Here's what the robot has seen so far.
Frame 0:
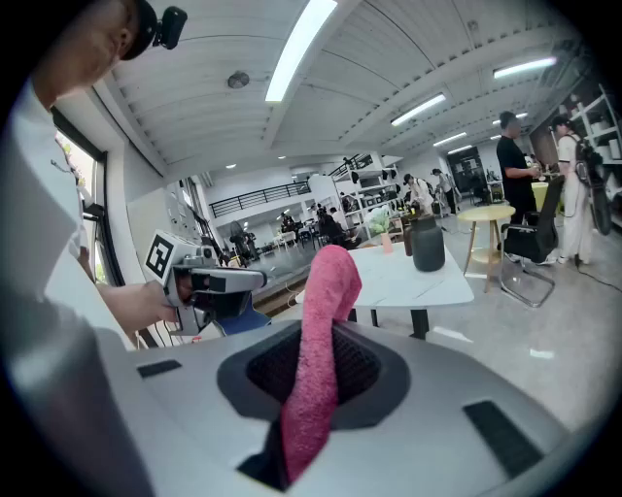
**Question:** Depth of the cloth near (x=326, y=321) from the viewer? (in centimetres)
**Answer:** About 9 centimetres

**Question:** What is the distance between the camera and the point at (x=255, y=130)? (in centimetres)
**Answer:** About 207 centimetres

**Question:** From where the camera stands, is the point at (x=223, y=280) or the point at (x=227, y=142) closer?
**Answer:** The point at (x=223, y=280)

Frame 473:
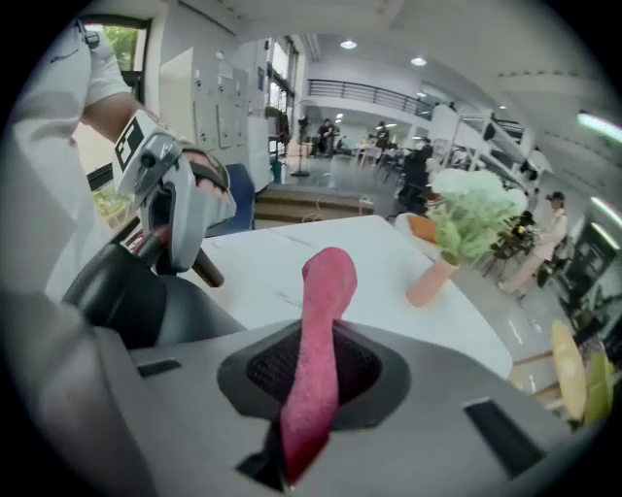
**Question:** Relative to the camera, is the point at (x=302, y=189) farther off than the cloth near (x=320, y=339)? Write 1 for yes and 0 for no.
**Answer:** 1

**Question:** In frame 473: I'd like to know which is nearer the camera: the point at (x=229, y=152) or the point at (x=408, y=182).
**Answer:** The point at (x=229, y=152)

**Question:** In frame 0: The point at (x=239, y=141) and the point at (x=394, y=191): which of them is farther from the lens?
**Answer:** The point at (x=394, y=191)

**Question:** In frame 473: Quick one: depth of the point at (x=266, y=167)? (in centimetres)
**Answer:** About 211 centimetres

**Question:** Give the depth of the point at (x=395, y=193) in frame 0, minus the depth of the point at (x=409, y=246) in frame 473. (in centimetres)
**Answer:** 326 centimetres

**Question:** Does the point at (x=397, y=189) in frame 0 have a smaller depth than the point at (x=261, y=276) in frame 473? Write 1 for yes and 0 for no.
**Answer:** 0

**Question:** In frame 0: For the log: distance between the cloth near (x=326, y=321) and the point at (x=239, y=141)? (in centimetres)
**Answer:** About 326 centimetres

